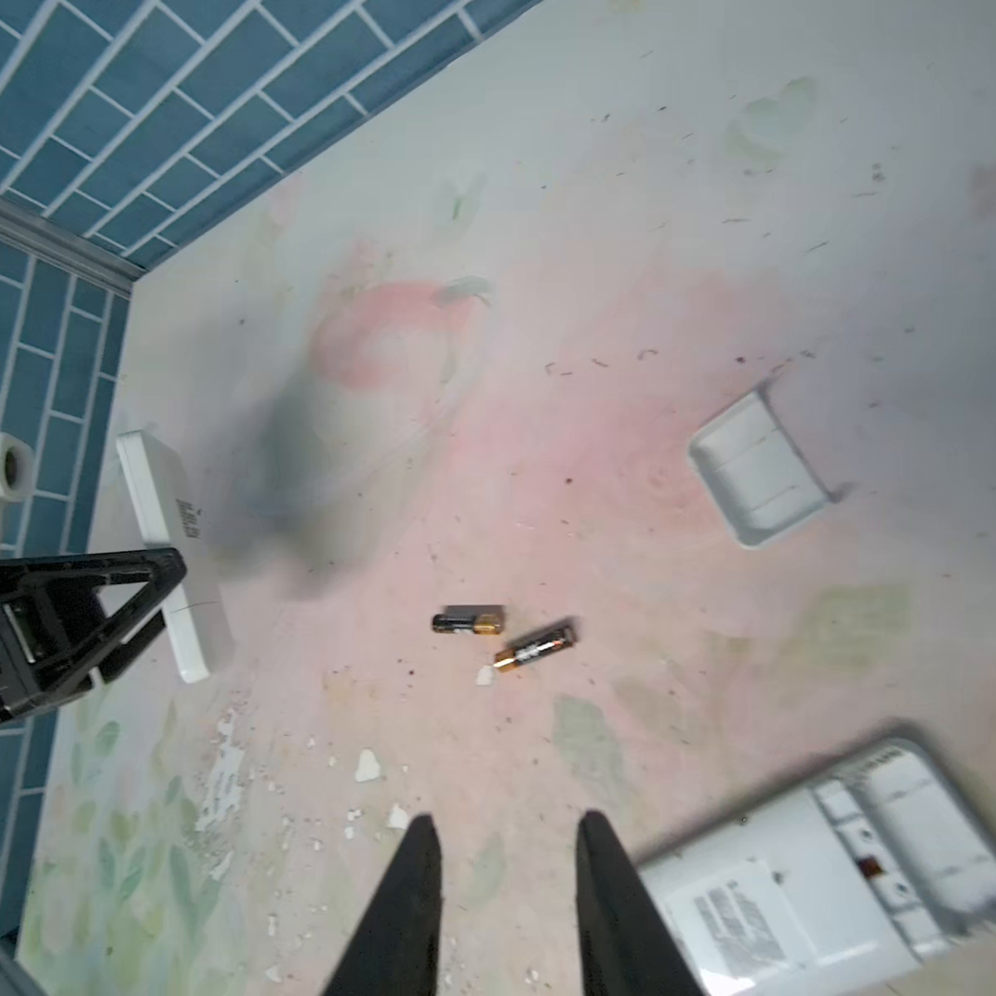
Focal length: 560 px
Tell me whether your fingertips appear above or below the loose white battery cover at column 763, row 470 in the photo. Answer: below
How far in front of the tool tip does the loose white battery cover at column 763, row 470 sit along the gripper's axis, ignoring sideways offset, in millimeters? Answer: 157 mm
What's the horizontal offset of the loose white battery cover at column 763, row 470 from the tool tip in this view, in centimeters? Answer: 11.3 cm to the right
